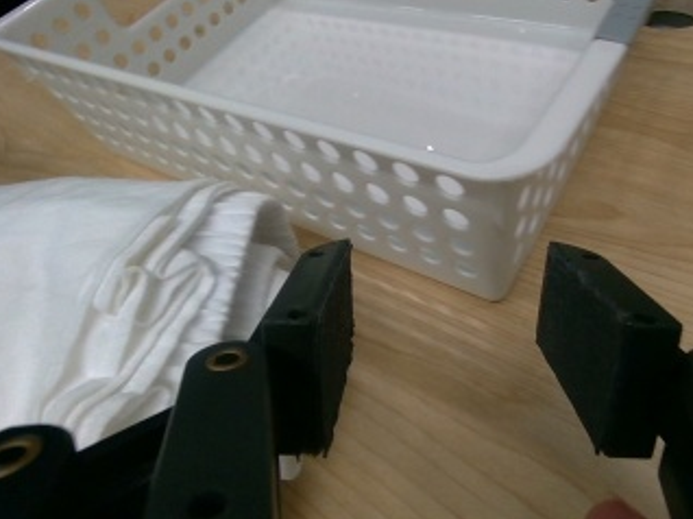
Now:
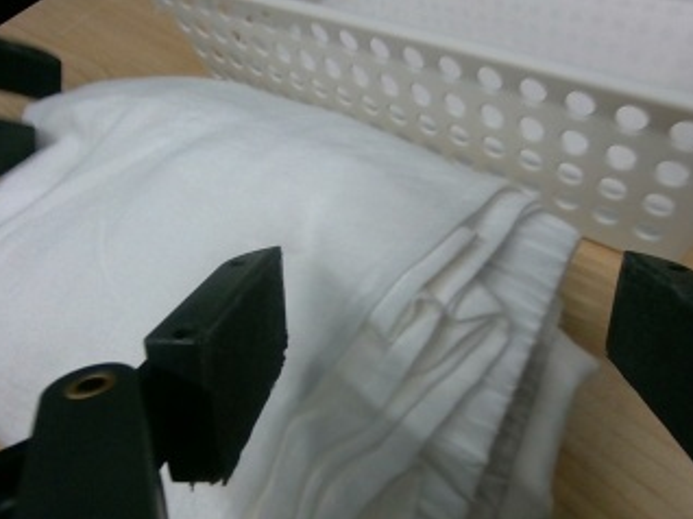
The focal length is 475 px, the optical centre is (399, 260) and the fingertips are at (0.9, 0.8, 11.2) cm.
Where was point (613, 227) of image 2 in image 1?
[440, 266]
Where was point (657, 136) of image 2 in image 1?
[429, 187]
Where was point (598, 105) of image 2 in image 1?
[377, 161]
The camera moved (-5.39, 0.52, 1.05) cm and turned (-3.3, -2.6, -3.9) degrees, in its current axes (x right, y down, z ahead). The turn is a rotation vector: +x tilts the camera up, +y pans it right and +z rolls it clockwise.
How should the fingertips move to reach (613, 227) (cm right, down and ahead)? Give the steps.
Match in image 1: (440, 266)
Lens distortion: small
Without the rotation = (440, 266) rotated by (3.3, 2.6, 3.9) degrees = (462, 242)
Disparity in x = 462 - 613 = -151 px
Pixels from centre = 462 - 399 = 63 px
Depth = (focal length * move right - pixels from centre * move ahead) / disparity = (475 * (-5.39) - 63 * 1.05) / (-151) = (-2560.25 - 66.15) / (-151) = -2626.4 / (-151) = 17.4 cm
Right of the camera = (x - centre x) * depth / focal length = (613 - 399) * 17.4 / 475 = 7.8 cm
Down from the camera = (y - centre y) * depth / focal length = (227 - 260) * 17.4 / 475 = -1.2 cm
From the fingertips = (right, down, depth) - fingertips = (7.8, -1.2, 17.4) - (0.9, 0.8, 11.2) = (6.9, -2.0, 6.2) cm
Between the fingers? no
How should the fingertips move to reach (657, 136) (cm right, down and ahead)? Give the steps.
Match in image 1: (429, 187)
Lens distortion: small
Without the rotation = (429, 187) rotated by (3.3, 2.6, 3.9) degrees = (457, 161)
Disparity in x = 457 - 657 = -200 px
Pixels from centre = 457 - 399 = 58 px
Depth = (focal length * move right - pixels from centre * move ahead) / disparity = (475 * (-5.39) - 58 * 1.05) / (-200) = (-2560.25 - 60.9) / (-200) = -2621.15 / (-200) = 13.1 cm
Right of the camera = (x - centre x) * depth / focal length = (657 - 399) * 13.1 / 475 = 7.1 cm
Down from the camera = (y - centre y) * depth / focal length = (136 - 260) * 13.1 / 475 = -3.4 cm
From the fingertips = (right, down, depth) - fingertips = (7.1, -3.4, 13.1) - (0.9, 0.8, 11.2) = (6.2, -4.2, 1.9) cm
Between the fingers? no
